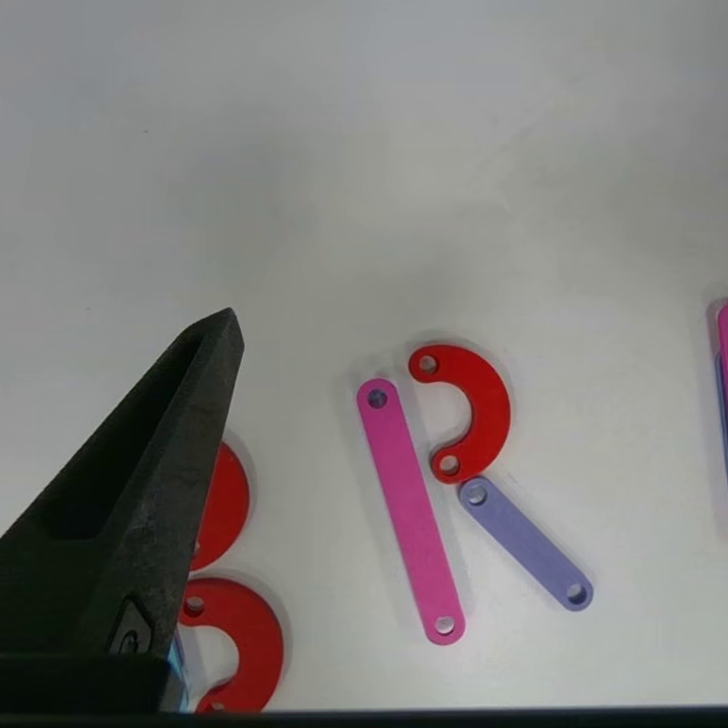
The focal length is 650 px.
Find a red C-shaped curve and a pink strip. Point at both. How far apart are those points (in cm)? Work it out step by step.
Red C-shaped curve: pixel (443, 362), depth ≈ 32.5 cm
Pink strip: pixel (435, 593), depth ≈ 31.2 cm
Difference in the image plane ≈ 11.0 cm
Depth difference = 32.5 − 31.2 = 1.3 cm
Straight-line distance = √(difference in the image plane² + depth difference²) = √(11.0² + 1.3²) = 11.1 cm
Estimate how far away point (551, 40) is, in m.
0.343
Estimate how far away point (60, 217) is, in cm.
31.4
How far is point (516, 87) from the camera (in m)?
0.339
